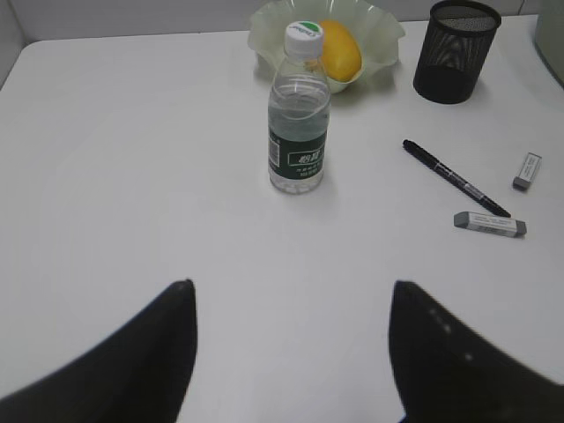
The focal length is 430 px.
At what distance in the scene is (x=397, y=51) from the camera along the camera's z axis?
0.552 metres

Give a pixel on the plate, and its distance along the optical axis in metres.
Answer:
[379,36], 0.608 metres

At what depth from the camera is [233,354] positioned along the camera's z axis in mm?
350

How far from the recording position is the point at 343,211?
448 mm

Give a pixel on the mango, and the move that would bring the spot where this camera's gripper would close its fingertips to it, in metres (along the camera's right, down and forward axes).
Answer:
(339, 52), offset (0.071, -0.218, 0.434)

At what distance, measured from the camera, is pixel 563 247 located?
16.66 inches

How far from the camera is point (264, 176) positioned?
47.9 centimetres

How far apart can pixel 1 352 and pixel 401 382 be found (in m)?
0.357

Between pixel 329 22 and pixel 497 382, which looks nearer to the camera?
pixel 497 382

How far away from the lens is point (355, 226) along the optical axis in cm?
43.6

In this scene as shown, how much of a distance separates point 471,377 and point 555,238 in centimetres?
42.8

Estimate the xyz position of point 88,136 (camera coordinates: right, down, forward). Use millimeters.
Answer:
(-229, -70, 517)

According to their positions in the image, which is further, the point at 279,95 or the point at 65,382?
the point at 279,95

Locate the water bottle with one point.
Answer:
[299, 109]

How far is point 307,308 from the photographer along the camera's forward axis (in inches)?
14.84

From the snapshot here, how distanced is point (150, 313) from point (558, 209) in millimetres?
477

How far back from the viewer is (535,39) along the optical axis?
2.176 ft

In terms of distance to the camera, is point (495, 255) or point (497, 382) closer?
point (497, 382)

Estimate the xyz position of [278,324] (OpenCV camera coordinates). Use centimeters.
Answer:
(-0.3, 10.9, 36.7)

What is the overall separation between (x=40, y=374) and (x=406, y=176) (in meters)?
0.389
